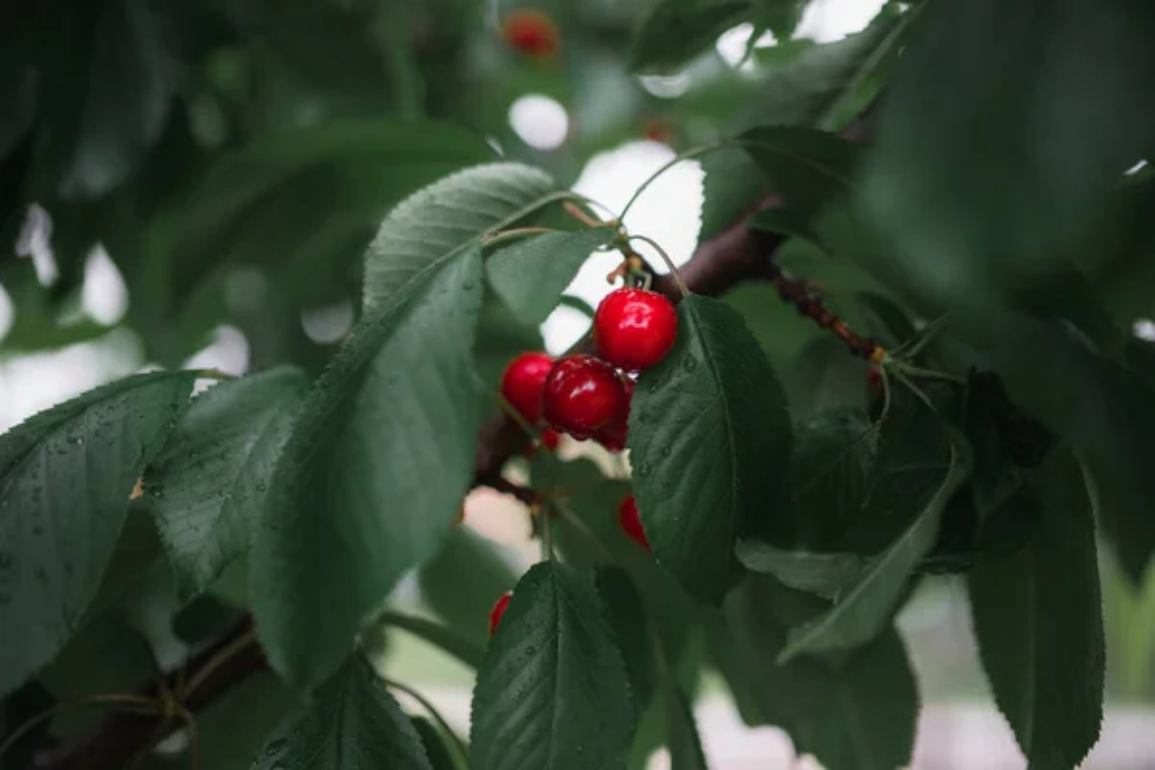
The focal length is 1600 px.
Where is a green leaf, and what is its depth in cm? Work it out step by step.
Location: (370, 472)
Endpoints: (282, 672), (470, 249)
Span in the image = sqrt((470 - 282)^2 + (672 - 249)^2) = 463 px
True span: about 9.7 cm
Depth = focal length * true span / span in the image = 1600 * 9.7 / 463 = 33.5 cm
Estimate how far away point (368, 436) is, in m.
0.336
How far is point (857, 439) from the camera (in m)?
0.429
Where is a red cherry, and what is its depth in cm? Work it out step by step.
Location: (634, 328)
Endpoints: (595, 341), (676, 314)
Span in the image = sqrt((676 - 595)^2 + (341 - 314)^2) = 85 px
True span: about 2.1 cm
Depth = focal length * true span / span in the image = 1600 * 2.1 / 85 = 39.5 cm
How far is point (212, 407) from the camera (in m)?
0.420
